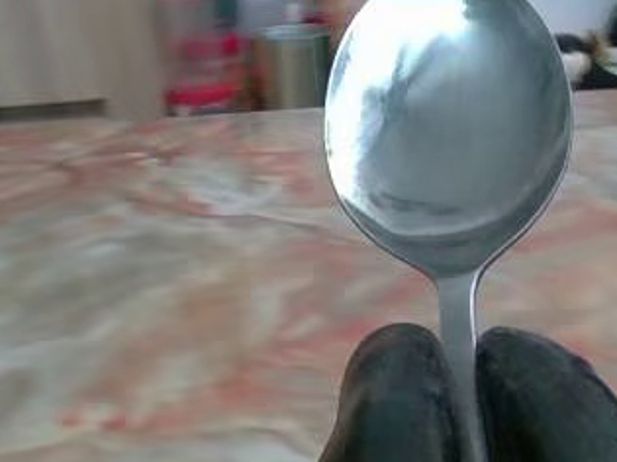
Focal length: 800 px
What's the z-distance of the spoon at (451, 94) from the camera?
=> It's about 12.5cm away.
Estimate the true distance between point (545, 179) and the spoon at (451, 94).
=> Just about 2.0cm.
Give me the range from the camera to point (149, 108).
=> Depth: 117.9cm.
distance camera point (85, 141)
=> About 84.6cm from the camera.
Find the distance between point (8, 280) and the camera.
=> Approximately 52.8cm.
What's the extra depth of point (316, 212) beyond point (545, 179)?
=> Something like 46.8cm.
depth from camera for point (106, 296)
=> Around 49.1cm.
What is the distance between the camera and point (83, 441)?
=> Maybe 35.3cm.
